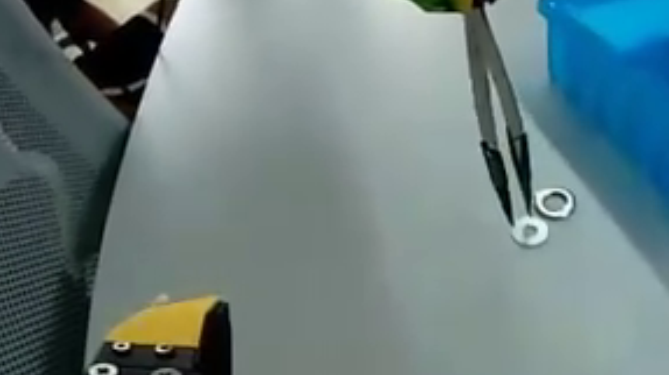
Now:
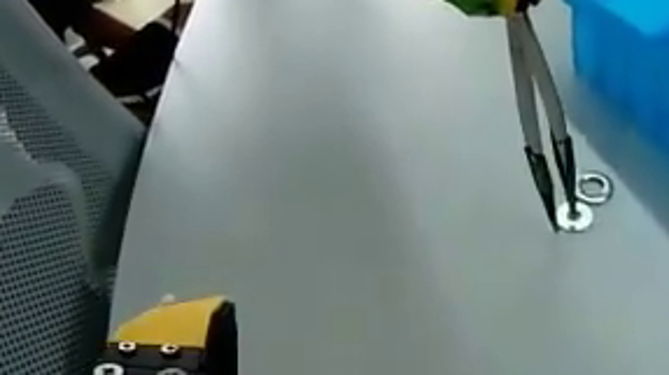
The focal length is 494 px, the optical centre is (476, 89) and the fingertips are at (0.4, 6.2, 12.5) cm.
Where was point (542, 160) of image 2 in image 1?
[498, 156]
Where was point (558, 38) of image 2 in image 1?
[533, 50]
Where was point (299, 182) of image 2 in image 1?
[277, 181]
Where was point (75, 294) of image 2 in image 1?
[57, 284]
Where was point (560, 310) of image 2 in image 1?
[522, 319]
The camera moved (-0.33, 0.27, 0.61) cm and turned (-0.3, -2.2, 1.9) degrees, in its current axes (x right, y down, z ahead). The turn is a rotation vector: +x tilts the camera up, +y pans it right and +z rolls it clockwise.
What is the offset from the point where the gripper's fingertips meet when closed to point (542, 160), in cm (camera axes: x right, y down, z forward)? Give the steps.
Match in image 1: (498, 156)
Lens distortion: too large to triangulate
Depth ≈ 17.4 cm
Right of the camera = (x − centre x) × depth ÷ focal length = (542 − 476) × 17.4 ÷ 494 = 2.3 cm
Down from the camera = (y − centre y) × depth ÷ focal length = (160 − 89) × 17.4 ÷ 494 = 2.5 cm
Offset = (right, down, depth) − fingertips = (2.3, 2.5, 17.4) − (0.4, 6.2, 12.5) = (1.9, -3.7, 4.9) cm
Would the fingertips close on that exact spot? no
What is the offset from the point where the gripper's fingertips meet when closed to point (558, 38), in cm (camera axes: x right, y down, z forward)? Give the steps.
Match in image 1: (533, 50)
Lens distortion: small
With the camera's turn undone = (533, 50) rotated by (0.3, 2.2, -1.9) degrees = (551, 45)
Disparity in x = 551 − 558 = -7 px, too small to triangulate
Depth ≈ 32.8 cm
Right of the camera = (x − centre x) × depth ÷ focal length = (558 − 476) × 32.8 ÷ 494 = 5.4 cm
Down from the camera = (y − centre y) × depth ÷ focal length = (38 − 89) × 32.8 ÷ 494 = -3.4 cm
Offset = (right, down, depth) − fingertips = (5.4, -3.4, 32.8) − (0.4, 6.2, 12.5) = (5.0, -9.6, 20.3) cm
Would the fingertips close on that exact spot? no
